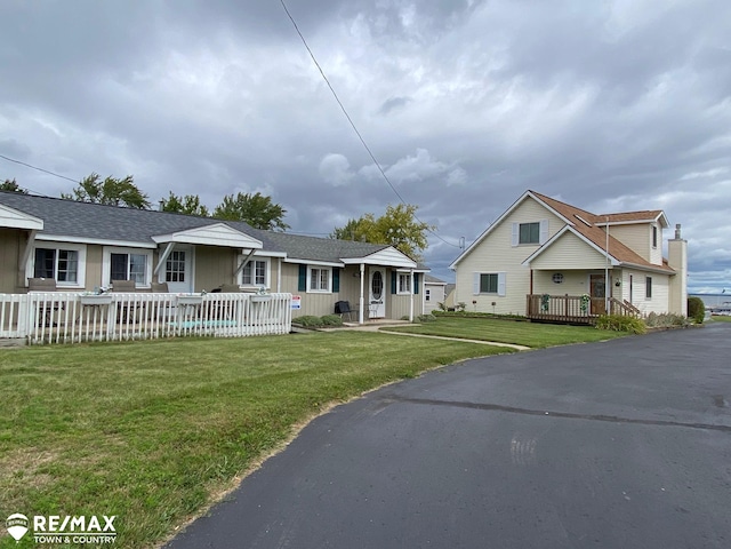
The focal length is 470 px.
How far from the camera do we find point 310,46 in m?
11.7

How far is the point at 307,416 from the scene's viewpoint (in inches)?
220

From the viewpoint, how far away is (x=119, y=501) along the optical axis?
10.4 feet

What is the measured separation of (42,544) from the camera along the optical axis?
8.79 feet

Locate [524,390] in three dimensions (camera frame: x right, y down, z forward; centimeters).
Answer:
(248, 181, 727)

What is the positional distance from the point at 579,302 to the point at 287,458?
73.2 ft

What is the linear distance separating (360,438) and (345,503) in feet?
4.80

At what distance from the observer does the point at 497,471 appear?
158 inches

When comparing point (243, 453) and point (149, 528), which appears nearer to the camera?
point (149, 528)

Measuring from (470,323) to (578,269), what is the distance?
6927mm

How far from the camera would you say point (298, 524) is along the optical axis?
10.1 feet

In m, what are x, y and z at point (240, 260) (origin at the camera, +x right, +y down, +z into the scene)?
(-4.46, -0.51, 16.62)

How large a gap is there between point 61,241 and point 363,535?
1334 centimetres

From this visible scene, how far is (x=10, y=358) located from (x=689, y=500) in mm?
9752

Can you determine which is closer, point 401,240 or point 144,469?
point 144,469

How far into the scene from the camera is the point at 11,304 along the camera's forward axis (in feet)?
32.5

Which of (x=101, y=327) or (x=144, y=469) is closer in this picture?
(x=144, y=469)

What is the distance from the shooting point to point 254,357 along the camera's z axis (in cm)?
916

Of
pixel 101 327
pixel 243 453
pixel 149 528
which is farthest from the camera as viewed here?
pixel 101 327

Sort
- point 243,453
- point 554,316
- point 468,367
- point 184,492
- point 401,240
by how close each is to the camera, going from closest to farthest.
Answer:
point 184,492 → point 243,453 → point 468,367 → point 554,316 → point 401,240

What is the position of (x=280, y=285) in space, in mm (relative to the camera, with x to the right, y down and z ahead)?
(-3246, 414, 17797)

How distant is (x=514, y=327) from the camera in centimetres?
2011

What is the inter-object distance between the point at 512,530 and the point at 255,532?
167 centimetres
